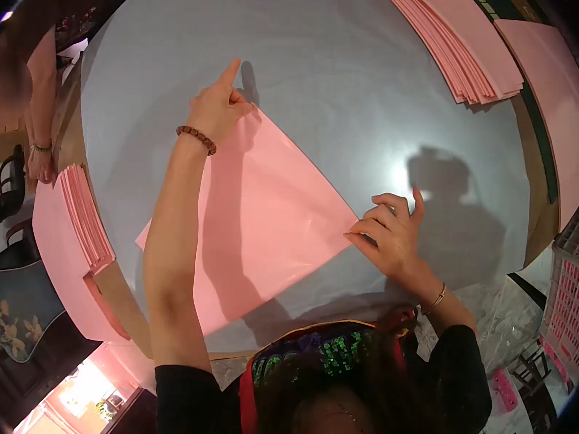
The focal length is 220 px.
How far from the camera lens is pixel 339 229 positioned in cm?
31.2

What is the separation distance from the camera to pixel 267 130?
0.957ft

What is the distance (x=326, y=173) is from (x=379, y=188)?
76mm

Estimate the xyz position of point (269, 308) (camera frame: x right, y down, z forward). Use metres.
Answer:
(-0.033, 0.159, 0.365)

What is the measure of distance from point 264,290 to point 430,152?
330mm

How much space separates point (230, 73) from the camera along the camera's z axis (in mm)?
239

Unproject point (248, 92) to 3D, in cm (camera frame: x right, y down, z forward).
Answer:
(-5.9, -18.4, 28.7)

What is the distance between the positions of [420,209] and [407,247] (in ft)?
0.198

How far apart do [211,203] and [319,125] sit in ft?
0.654

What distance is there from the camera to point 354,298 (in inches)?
13.27

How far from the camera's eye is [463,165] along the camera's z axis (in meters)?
0.256

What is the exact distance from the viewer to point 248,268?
34.6cm

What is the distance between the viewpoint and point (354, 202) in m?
0.300

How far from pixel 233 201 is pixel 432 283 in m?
0.320

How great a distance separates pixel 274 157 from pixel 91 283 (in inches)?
27.81

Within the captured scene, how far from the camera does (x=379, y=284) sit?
323 mm

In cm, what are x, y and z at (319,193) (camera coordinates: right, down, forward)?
(4.2, -3.2, 30.5)

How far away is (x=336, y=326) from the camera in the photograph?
26.0cm
